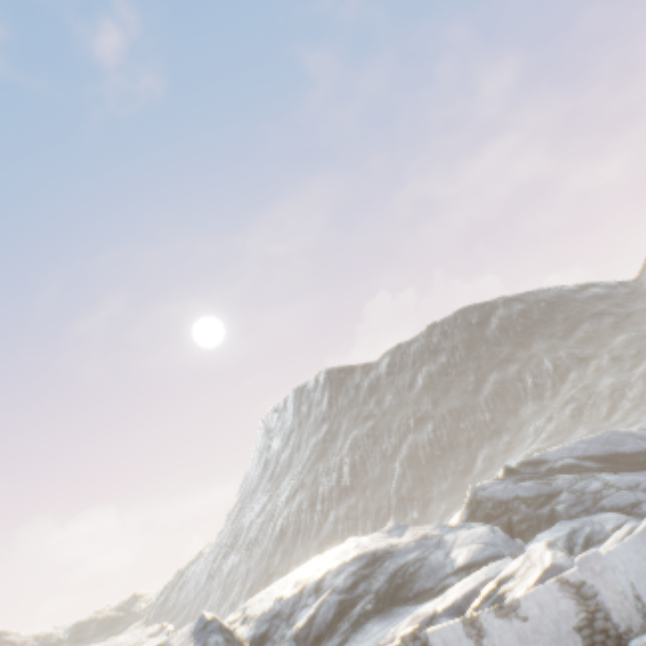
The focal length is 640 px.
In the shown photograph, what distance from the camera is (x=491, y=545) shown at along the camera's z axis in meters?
32.1

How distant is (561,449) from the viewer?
42830 mm

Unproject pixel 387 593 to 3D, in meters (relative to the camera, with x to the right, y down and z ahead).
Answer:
(2.82, 12.57, 30.81)

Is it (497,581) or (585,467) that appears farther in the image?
(585,467)

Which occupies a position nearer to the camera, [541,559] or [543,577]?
[543,577]

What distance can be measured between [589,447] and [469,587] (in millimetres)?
18407

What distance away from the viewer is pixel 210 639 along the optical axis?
88.0 feet

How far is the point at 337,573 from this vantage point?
33.0 meters

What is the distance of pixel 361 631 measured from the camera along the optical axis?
28.2 m

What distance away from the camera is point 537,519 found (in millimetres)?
38180

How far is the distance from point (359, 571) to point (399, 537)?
5.26 meters

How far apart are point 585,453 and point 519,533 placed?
6.91 m

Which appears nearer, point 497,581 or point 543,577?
point 543,577

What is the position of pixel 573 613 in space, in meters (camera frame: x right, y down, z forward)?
(6.59, 7.76, 18.17)

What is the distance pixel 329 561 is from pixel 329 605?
524cm

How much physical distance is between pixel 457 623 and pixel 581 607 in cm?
364

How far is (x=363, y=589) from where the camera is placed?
3118 centimetres

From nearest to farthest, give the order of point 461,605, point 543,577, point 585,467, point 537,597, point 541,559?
point 537,597
point 543,577
point 541,559
point 461,605
point 585,467

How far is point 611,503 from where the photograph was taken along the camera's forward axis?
35812 millimetres

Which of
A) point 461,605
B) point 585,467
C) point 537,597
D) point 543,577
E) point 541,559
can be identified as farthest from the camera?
point 585,467

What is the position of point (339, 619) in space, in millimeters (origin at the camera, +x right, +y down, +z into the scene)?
(568, 13185, 29354)

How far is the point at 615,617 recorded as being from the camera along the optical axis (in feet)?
57.8

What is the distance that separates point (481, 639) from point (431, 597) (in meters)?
11.0
